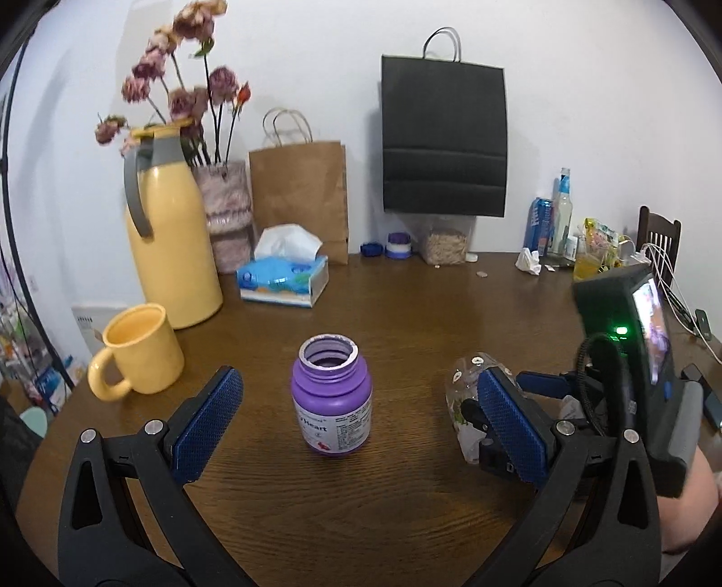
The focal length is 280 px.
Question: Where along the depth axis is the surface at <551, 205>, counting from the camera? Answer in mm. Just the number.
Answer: 589

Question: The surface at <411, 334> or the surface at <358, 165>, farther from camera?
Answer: surface at <358, 165>

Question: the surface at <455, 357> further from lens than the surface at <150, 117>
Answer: No.

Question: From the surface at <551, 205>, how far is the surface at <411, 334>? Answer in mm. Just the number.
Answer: 568

